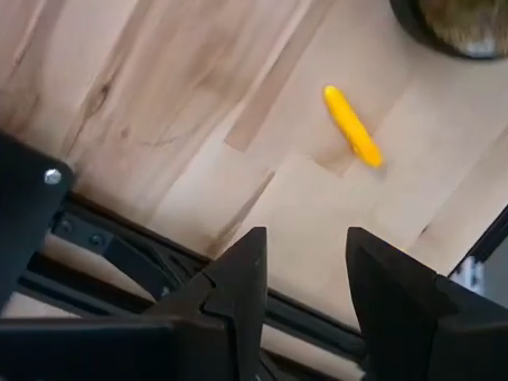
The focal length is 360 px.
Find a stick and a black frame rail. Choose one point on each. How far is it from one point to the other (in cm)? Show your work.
Stick: pixel (353, 125), depth ≈ 24.9 cm
Black frame rail: pixel (121, 253), depth ≈ 23.9 cm
Difference in the image plane ≈ 17.7 cm
Depth difference = 24.9 - 23.9 = 1.0 cm
Distance = √(difference in the image plane² + depth difference²) = √(17.7² + 1.0²) = 17.7 cm
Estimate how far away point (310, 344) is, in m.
0.311
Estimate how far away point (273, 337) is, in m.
0.306
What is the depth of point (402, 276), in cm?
7.4
